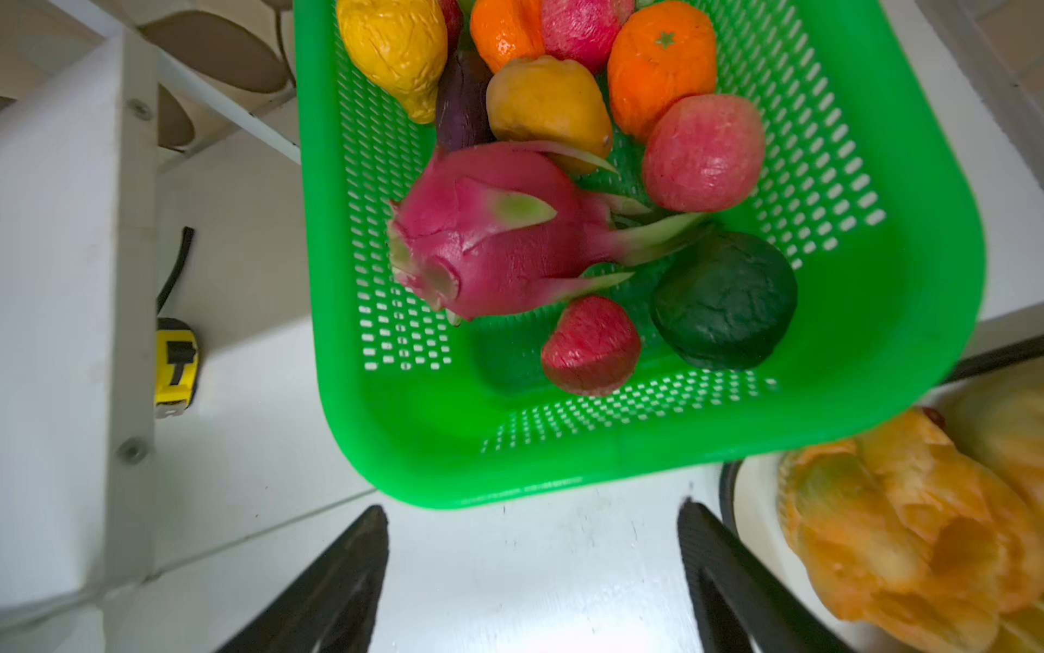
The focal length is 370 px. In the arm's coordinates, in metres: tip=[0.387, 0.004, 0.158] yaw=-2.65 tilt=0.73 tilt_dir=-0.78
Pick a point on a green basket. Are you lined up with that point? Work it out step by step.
Green basket: at (454, 427)
Going straight down, the gripper lands at: (563, 486)
Offset right in the image ~ -0.066 m
Offset up in the image ~ 0.018 m
Image right, in the arm's axes = (cos(yaw), sin(yaw)) = (cos(-2.65), sin(-2.65)) = (-0.882, -0.472)
Image up, in the arm's axes = (-sin(yaw), cos(yaw)) = (0.472, -0.882)
Move = offset right * image right + offset up * image up = -0.066 * (-0.882, -0.472) + 0.018 * (0.472, -0.882) = (0.067, 0.015) m
Target = tip + move = (0.387, 0.004) + (0.067, 0.015) = (0.454, 0.019) m
Length of the move = sqrt(0.067**2 + 0.015**2) = 0.069 m
Lined up (within 0.02 m)? 0.069 >= 0.02, so no
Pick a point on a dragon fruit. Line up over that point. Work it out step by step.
Dragon fruit: at (498, 234)
Going straight down, the gripper lands at: (563, 486)
Offset right in the image ~ -0.028 m
Offset up in the image ~ 0.101 m
Image right, in the arm's axes = (cos(yaw), sin(yaw)) = (cos(-2.65), sin(-2.65)) = (-0.882, -0.472)
Image up, in the arm's axes = (-sin(yaw), cos(yaw)) = (0.472, -0.882)
Move = offset right * image right + offset up * image up = -0.028 * (-0.882, -0.472) + 0.101 * (0.472, -0.882) = (0.072, -0.076) m
Target = tip + move = (0.387, 0.004) + (0.072, -0.076) = (0.459, -0.072) m
Length of the move = sqrt(0.072**2 + (-0.076)**2) = 0.105 m
Lined up before moving (within 0.02 m)? 0.105 >= 0.02, so no
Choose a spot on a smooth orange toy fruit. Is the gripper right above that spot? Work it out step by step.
Smooth orange toy fruit: at (665, 48)
Going straight down, the gripper lands at: (563, 486)
Offset right in the image ~ 0.056 m
Offset up in the image ~ 0.208 m
Image right, in the arm's axes = (cos(yaw), sin(yaw)) = (cos(-2.65), sin(-2.65)) = (-0.882, -0.472)
Image up, in the arm's axes = (-sin(yaw), cos(yaw)) = (0.472, -0.882)
Move = offset right * image right + offset up * image up = 0.056 * (-0.882, -0.472) + 0.208 * (0.472, -0.882) = (0.049, -0.210) m
Target = tip + move = (0.387, 0.004) + (0.049, -0.210) = (0.436, -0.206) m
Length of the move = sqrt(0.049**2 + (-0.210)**2) = 0.216 m
Lined up (within 0.02 m)? 0.216 >= 0.02, so no
